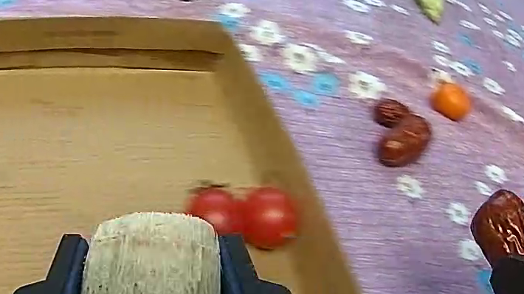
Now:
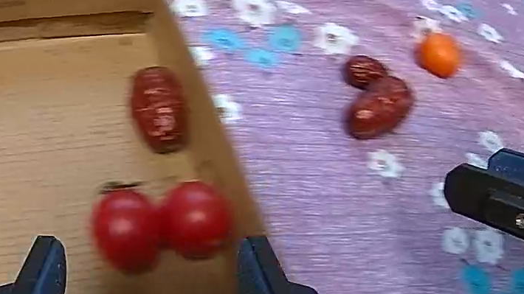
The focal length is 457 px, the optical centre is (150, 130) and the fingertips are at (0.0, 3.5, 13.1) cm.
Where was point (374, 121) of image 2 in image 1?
[402, 150]
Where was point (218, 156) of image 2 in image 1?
[285, 170]
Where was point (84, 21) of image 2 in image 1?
[161, 56]
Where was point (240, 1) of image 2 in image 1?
[287, 50]
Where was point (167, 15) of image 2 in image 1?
[236, 56]
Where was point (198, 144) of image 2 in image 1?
[265, 164]
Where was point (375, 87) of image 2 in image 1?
[400, 125]
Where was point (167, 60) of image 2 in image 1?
[233, 94]
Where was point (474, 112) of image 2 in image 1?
[481, 149]
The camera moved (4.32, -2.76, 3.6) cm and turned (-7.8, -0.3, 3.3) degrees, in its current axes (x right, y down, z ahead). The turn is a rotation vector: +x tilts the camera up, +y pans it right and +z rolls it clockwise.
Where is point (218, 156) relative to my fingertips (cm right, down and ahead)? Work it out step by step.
Same point in image 1: (285, 170)
Lens distortion: small
Corrected for the turn = (285, 170) rotated by (7.8, 0.3, -3.3) degrees = (288, 100)
Disparity in x = 288 - 218 = 70 px
Pixels from centre = 288 - 150 = 138 px
Depth = (focal length * move right - pixels from centre * move ahead) / disparity = (457 * 4.32 - 138 * 3.6) / 70 = (1974.24 - 496.8) / 70 = 1477.44 / 70 = 21.1 cm
Right of the camera = (x - centre x) * depth / focal length = (218 - 150) * 21.1 / 457 = 3.1 cm
Down from the camera = (y - centre y) * depth / focal length = (156 - 130) * 21.1 / 457 = 1.2 cm
From the fingertips = (right, down, depth) - fingertips = (3.1, 1.2, 21.1) - (0.0, 3.5, 13.1) = (3.1, -2.3, 8.0) cm
Between the fingers? no
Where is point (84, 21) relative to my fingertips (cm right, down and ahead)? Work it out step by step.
Same point in image 1: (161, 56)
Lens distortion: small
Corrected for the turn = (161, 56) rotated by (7.8, 0.3, -3.3) degrees = (158, -10)
Disparity in x = 158 - 84 = 74 px
Pixels from centre = 158 - 150 = 8 px
Depth = (focal length * move right - pixels from centre * move ahead) / disparity = (457 * 4.32 - 8 * 3.6) / 74 = (1974.24 - 28.8) / 74 = 1945.44 / 74 = 26.3 cm
Right of the camera ≈ -3.9 cm
Down from the camera ≈ -6.4 cm
From the fingertips = (right, down, depth) - fingertips = (-3.9, -6.4, 26.3) - (0.0, 3.5, 13.1) = (-3.9, -9.9, 13.2) cm
Between the fingers? no
